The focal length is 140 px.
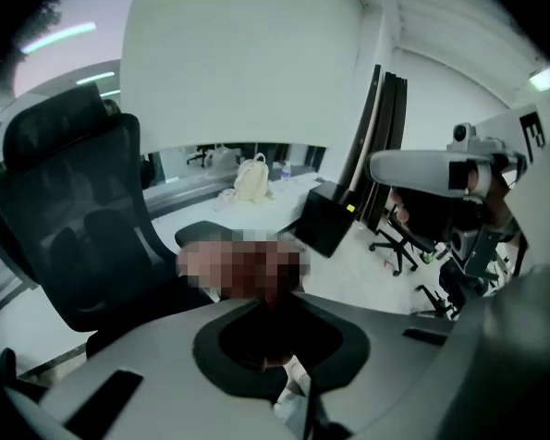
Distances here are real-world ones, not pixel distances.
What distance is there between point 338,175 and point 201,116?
1609mm

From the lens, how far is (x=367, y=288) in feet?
3.171

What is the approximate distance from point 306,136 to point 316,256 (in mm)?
1020

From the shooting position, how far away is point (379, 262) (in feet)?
4.024

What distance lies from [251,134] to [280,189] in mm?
519

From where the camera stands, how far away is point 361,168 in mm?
1519

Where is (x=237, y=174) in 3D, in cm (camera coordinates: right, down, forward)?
(-31.6, -38.5, 112.2)

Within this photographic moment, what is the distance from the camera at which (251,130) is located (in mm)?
696

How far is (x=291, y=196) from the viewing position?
110.4 centimetres

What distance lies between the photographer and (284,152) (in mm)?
1538

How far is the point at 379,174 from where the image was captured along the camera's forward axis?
87 mm

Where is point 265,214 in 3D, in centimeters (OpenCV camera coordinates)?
(-6.1, -3.4, 92.4)

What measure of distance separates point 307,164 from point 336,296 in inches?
61.68

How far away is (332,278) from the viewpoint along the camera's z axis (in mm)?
1012

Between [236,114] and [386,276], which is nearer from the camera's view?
[236,114]

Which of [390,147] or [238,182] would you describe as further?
[390,147]

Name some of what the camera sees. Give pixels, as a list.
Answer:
- office chair [73,230]

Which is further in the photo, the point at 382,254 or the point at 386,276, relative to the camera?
the point at 382,254
